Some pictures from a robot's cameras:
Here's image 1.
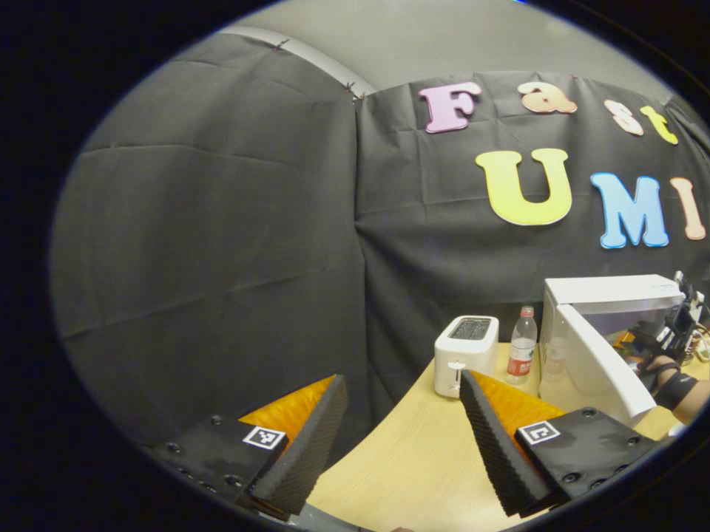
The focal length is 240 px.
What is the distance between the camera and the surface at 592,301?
Around 28.1 centimeters.

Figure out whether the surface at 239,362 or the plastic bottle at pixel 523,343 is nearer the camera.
The plastic bottle at pixel 523,343.

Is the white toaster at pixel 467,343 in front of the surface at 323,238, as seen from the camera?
Yes.

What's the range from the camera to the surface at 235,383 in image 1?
Around 48.8 centimeters.

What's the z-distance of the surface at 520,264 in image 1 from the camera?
Around 63.7 centimeters.

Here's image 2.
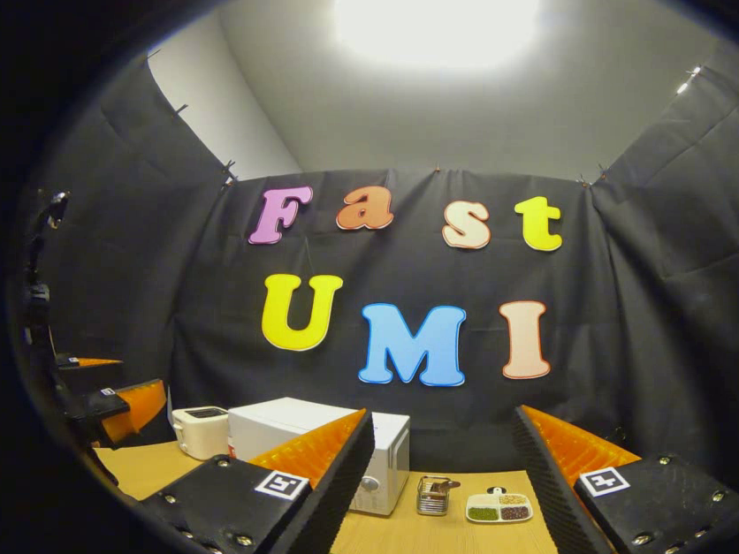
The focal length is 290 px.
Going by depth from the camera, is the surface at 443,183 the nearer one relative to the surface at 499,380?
No.

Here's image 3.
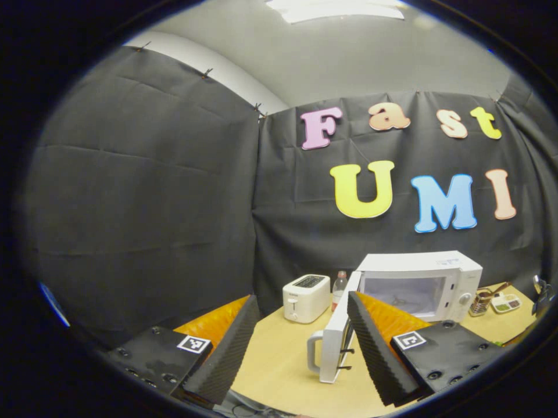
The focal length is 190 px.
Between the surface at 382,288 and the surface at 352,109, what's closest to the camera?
The surface at 382,288.

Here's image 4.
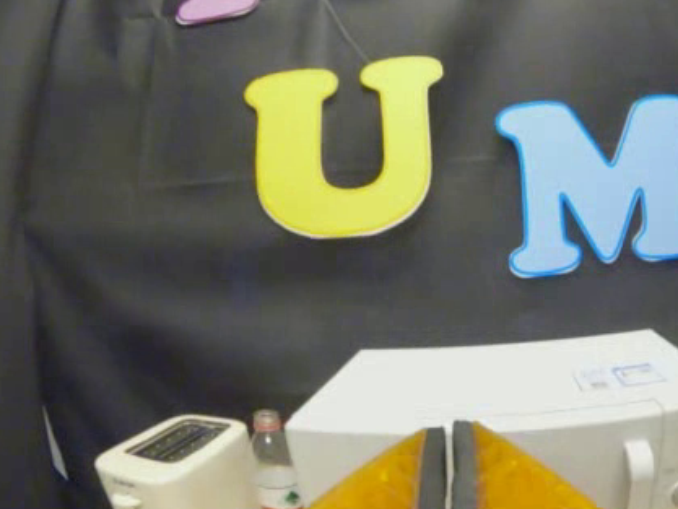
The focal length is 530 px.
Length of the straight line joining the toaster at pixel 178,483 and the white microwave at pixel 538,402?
Around 41.6 centimeters.

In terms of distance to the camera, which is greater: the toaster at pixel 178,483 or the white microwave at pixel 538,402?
The toaster.

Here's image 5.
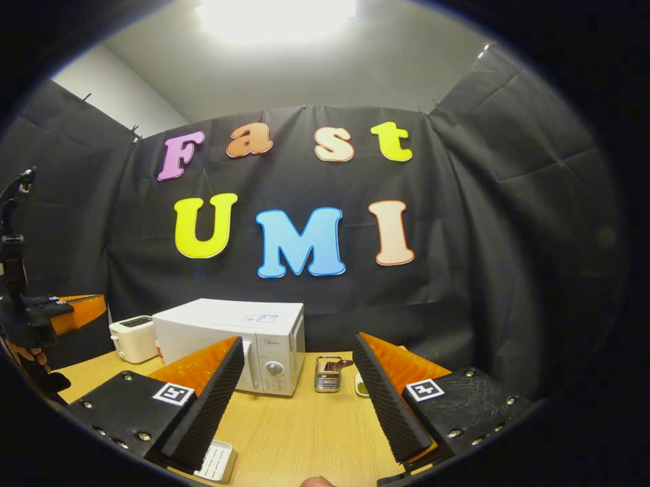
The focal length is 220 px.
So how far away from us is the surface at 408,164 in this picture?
Around 89.1 centimeters.

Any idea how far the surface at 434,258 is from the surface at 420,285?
Around 13.9 centimeters.

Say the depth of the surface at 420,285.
Around 80.8 centimeters.

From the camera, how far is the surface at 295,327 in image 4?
Around 85.6 centimeters.

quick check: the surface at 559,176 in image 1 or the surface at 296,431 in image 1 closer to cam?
The surface at 296,431 in image 1.

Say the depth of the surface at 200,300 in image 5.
Around 68.9 centimeters.

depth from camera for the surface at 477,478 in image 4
Around 11.6 centimeters.

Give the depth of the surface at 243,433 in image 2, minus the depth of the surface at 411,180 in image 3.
-21.5 centimeters.

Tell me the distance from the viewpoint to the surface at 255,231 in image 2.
Around 119.6 centimeters.

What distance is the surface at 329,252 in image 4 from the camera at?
Around 84.4 centimeters.

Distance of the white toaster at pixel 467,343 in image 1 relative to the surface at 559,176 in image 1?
Around 71.7 centimeters.

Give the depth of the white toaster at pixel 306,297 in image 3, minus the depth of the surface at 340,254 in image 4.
-25.7 centimeters.

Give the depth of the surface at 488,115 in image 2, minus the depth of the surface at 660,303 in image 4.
103.0 centimeters.

